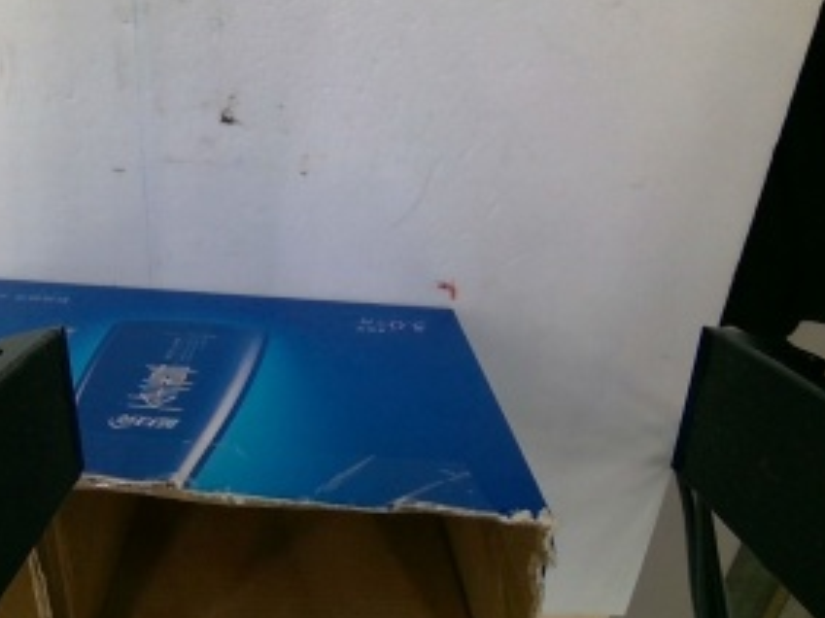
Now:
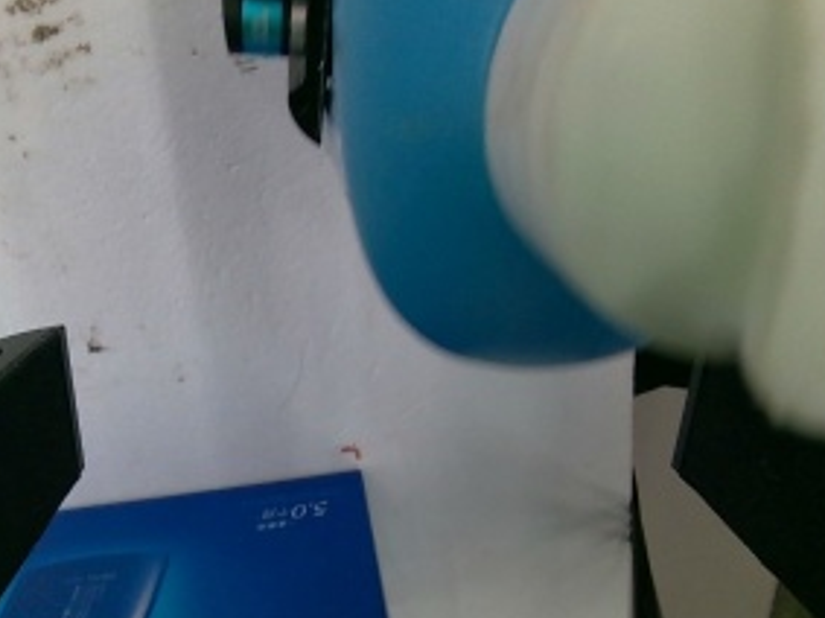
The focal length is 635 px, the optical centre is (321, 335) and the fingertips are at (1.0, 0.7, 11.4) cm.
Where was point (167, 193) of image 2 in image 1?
out of view
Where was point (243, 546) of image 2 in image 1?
[342, 340]
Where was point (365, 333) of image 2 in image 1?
[497, 166]
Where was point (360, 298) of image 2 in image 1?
[502, 127]
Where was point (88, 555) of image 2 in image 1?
[186, 320]
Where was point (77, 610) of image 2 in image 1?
[180, 353]
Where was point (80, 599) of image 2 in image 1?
[182, 346]
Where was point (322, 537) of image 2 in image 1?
[420, 347]
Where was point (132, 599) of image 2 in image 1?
[236, 356]
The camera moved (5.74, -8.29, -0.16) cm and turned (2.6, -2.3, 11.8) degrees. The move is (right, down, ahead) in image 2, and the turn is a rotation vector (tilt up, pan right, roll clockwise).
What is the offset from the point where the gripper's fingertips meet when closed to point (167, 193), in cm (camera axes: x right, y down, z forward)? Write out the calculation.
Match in image 1: out of view, so can't triangulate
Depth: about 27.6 cm
Right of the camera = (x - centre x) * depth / focal length = (167 - 321) * 27.6 / 635 = -6.7 cm
Down from the camera = (y - centre y) * depth / focal length = (193 - 335) * 27.6 / 635 = -6.2 cm
Offset = (right, down, depth) - fingertips = (-6.7, -6.2, 27.6) - (1.0, 0.7, 11.4) = (-7.7, -6.9, 16.2) cm
If I closed now, would that point be between the fingertips? no
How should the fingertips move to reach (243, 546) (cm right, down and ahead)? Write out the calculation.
Match in image 1: (342, 340)
Lens distortion: small
With the camera's turn undone = (342, 340) rotated by (-2.6, 2.3, -11.8) degrees = (371, 362)
Disparity in y = 362 - 546 = -184 px
Pixels from centre = 362 - 335 = 27 px
Depth = (focal length * move down - pixels from centre * move ahead) / disparity = (635 * (-8.29) - 27 * (-0.16)) / (-184) = (-5264.15 - (-4.32)) / (-184) = -5259.83 / (-184) = 28.6 cm
Right of the camera = (x - centre x) * depth / focal length = (243 - 321) * 28.6 / 635 = -3.5 cm
Down from the camera = (y - centre y) * depth / focal length = (546 - 335) * 28.6 / 635 = 9.5 cm
Offset = (right, down, depth) - fingertips = (-3.5, 9.5, 28.6) - (1.0, 0.7, 11.4) = (-4.5, 8.8, 17.2) cm
If I closed now, would that point be between the fingertips? no
